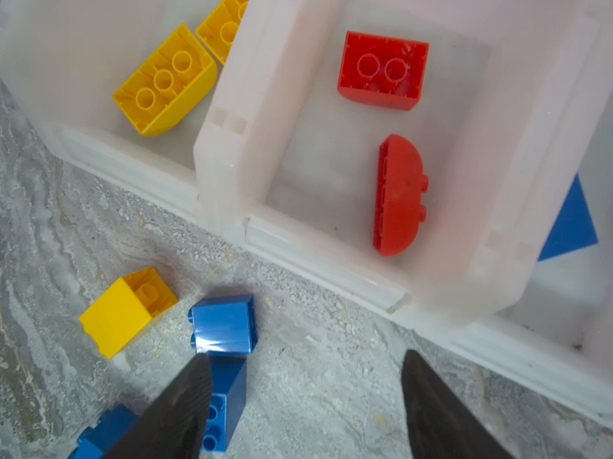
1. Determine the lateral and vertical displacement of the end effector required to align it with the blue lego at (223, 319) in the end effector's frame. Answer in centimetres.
It's 5.1 centimetres left and 6.0 centimetres down.
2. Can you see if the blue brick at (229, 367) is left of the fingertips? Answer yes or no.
Yes.
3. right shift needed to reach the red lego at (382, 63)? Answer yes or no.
Yes.
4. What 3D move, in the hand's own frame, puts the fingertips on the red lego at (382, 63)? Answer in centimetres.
Go 5.0 centimetres right, 8.1 centimetres up and 12.9 centimetres forward.
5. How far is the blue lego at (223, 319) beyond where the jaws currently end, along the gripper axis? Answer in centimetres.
7.5 centimetres forward.
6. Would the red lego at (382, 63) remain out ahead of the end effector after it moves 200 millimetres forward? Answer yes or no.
No.
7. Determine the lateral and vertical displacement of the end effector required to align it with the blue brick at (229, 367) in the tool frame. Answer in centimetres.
Go 4.8 centimetres left and 8.8 centimetres down.
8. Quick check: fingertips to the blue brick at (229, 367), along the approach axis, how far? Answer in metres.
0.063 metres or so.
